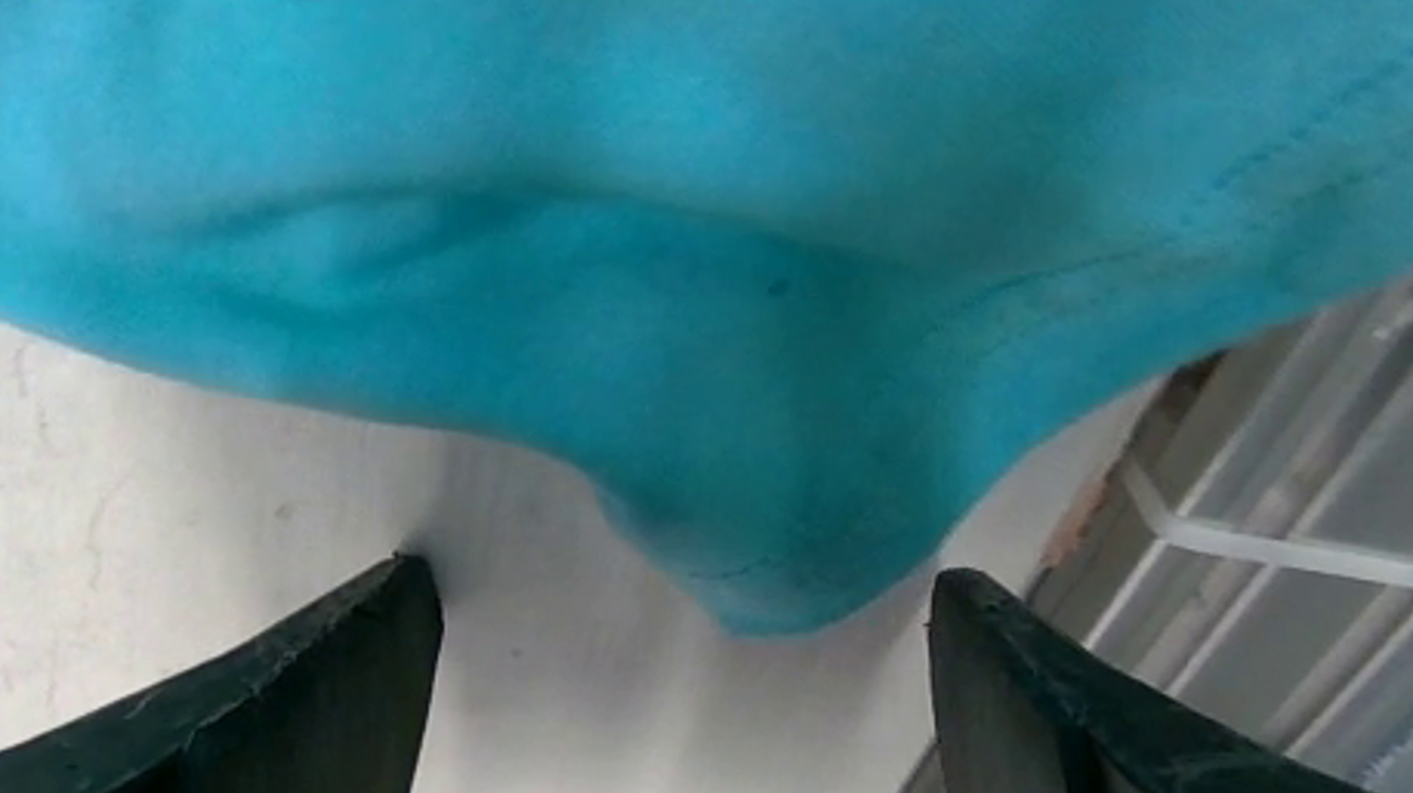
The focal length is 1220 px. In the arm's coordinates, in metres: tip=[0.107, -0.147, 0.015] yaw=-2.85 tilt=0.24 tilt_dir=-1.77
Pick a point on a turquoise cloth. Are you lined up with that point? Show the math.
Turquoise cloth: pixel (738, 109)
Spot straight below the gripper: (673, 567)
Gap right in the picture ≈ 0.006 m
Gap up in the picture ≈ 0.068 m
Picture right, in the arm's axes = (cos(yaw), sin(yaw)) = (cos(-2.85), sin(-2.85)) = (-0.958, -0.287)
Picture up, in the arm's axes = (-sin(yaw), cos(yaw)) = (0.287, -0.958)
Move = gap right × picture right + gap up × picture up = 0.006 × (-0.958, -0.287) + 0.068 × (0.287, -0.958) = (0.014, -0.067) m
New position = tip + move = (0.107, -0.147) + (0.014, -0.067) = (0.121, -0.214) m
Length of the move = √(0.014² + (-0.067)²) = 0.068 m
Lined up (within 0.02 m)? 0.068 ≥ 0.02, so no
